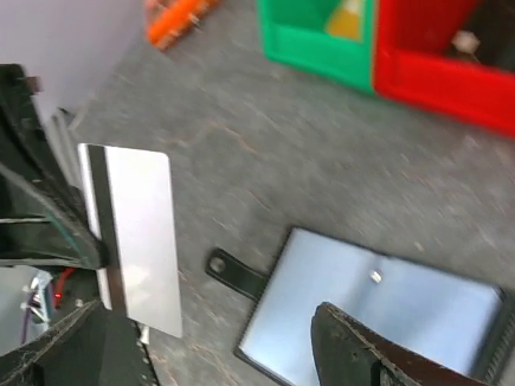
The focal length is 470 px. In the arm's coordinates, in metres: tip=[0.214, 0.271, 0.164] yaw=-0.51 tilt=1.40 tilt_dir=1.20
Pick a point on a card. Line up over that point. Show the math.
Card: at (145, 232)
Spot straight below the gripper: (391, 384)
Error right in the picture: about -0.043 m
Error up in the picture: about 0.050 m
Picture right, in the arm's axes = (cos(yaw), sin(yaw)) = (cos(-0.51), sin(-0.51)) = (0.873, -0.488)
Picture up, in the arm's axes = (-sin(yaw), cos(yaw)) = (0.488, 0.873)
Move = error right * picture right + error up * picture up = -0.043 * (0.873, -0.488) + 0.050 * (0.488, 0.873) = (-0.013, 0.065) m
Target = tip + move = (0.214, 0.271) + (-0.013, 0.065) = (0.201, 0.336) m
Distance to move = sqrt((-0.013)^2 + 0.065^2) = 0.066 m
Lined up already (within 0.02 m)? 0.066 >= 0.02, so no
